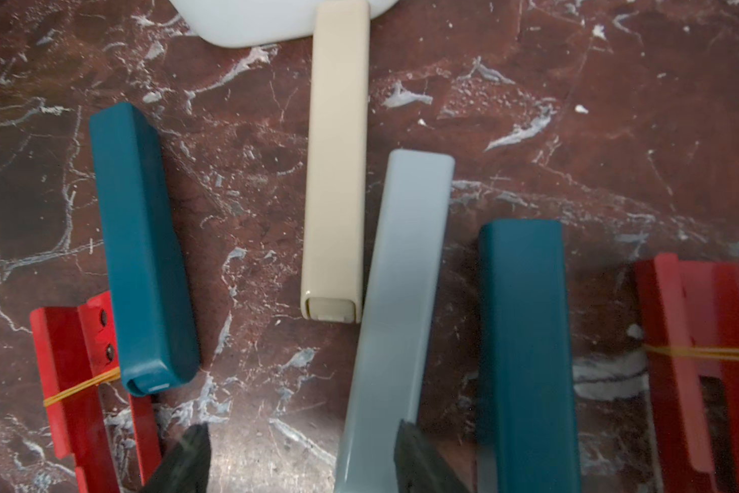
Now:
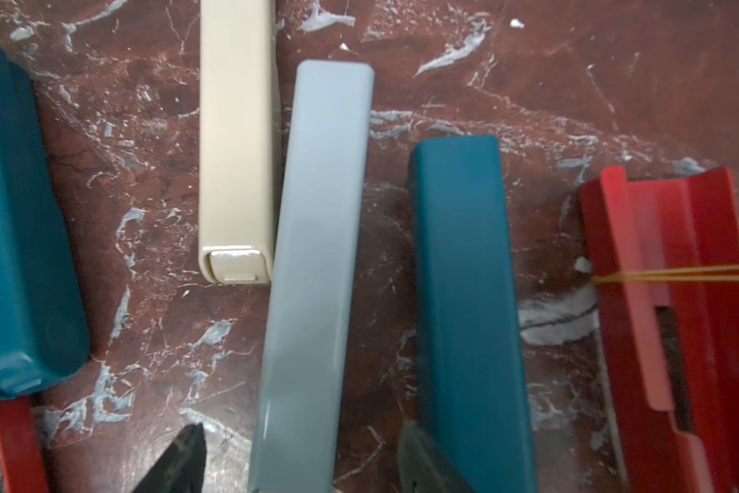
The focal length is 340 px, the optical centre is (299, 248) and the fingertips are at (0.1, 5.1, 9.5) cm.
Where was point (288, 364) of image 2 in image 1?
[371, 395]
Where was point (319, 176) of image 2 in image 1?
[405, 246]
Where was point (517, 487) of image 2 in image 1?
out of view
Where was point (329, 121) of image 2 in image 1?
[416, 202]
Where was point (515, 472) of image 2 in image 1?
out of view
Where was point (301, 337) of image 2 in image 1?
[384, 376]
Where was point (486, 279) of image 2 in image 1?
[545, 341]
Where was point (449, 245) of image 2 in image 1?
[513, 310]
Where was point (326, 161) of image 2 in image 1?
[412, 237]
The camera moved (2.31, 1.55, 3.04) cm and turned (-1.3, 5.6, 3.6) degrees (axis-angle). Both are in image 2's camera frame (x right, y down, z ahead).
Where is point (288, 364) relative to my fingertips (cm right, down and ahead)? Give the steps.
In image 1: (371, 395)
Lens distortion: small
Without the rotation = (371, 395) rotated by (1.3, -5.6, -3.6) degrees = (345, 380)
Disparity in x = 345 − 288 = 57 px
Pixels from centre = 345 − 299 = 46 px
Depth = (focal length × move right − pixels from centre × move ahead) ÷ disparity = (340 × 2.31 − 46 × 3.04) ÷ 57 = (785.4 − 139.84) ÷ 57 = 645.56 ÷ 57 = 11.3 cm
Right of the camera ≈ -0.4 cm
Down from the camera ≈ 3.6 cm
From the fingertips = (right, down, depth) − fingertips = (-0.4, 3.6, 11.3) − (0.1, 5.1, 9.5) = (-0.5, -1.5, 1.8) cm
Between the fingers? no
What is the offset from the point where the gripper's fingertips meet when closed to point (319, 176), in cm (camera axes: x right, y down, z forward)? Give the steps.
In image 1: (405, 246)
Lens distortion: small, but non-square pixels can throw off triangulation
Depth ≈ 11.4 cm
Right of the camera = (x − centre x) × depth ÷ focal length = (319 − 299) × 11.4 ÷ 340 = 0.7 cm
Down from the camera = (y − centre y) × depth ÷ focal length = (176 − 248) × 11.4 ÷ 340 = -2.4 cm
From the fingertips = (right, down, depth) − fingertips = (0.7, -2.4, 11.4) − (0.1, 5.1, 9.5) = (0.6, -7.5, 1.9) cm
Between the fingers? no
